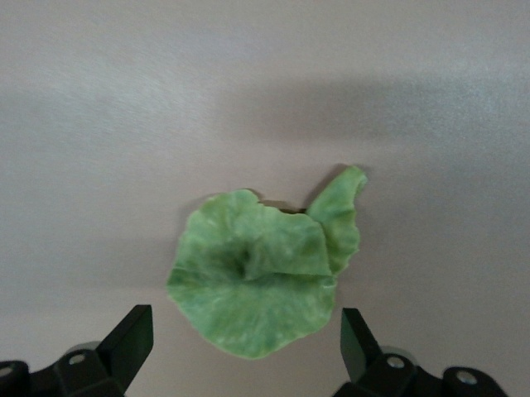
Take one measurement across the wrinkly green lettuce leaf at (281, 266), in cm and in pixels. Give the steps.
True size ≈ 12.2 cm
Edge pixels: (168, 290), (353, 252)
Size in pixels = √((353 - 168)² + (290 - 252)²) = 189 px
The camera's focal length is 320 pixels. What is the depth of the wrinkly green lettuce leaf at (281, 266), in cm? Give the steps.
Depth = focal length × true size / size in pixels = 320 × 12.2 / 189 = 20.7 cm
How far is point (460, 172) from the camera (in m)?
0.191
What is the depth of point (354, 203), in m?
0.198
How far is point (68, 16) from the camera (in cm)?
16.9
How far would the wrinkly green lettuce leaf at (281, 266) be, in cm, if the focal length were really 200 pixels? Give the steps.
Depth = focal length × true size / size in pixels = 200 × 12.2 / 189 = 12.9 cm
